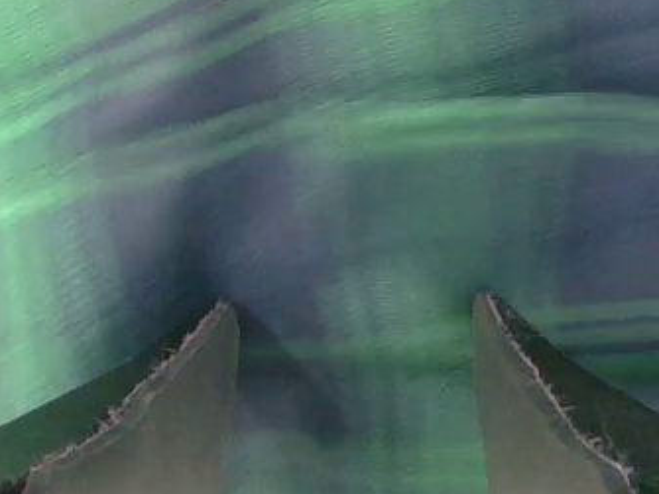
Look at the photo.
In the real scene, the surface at (337, 308) and the surface at (355, 451) are separated by 0.03 m, point to point.
The camera sees the surface at (136, 433) at a depth of 0.09 m.
Looking through the camera, the surface at (181, 453) is about 0.11 m away.
Seen from the camera, of the surface at (355, 451) and the surface at (404, 213) the further one is the surface at (355, 451).
Along the camera's viewing axis, the surface at (242, 374) is 0.15 m out.
The distance between the lens and the surface at (479, 282) is 0.14 m.
From the lens, the surface at (337, 308) is about 0.14 m away.
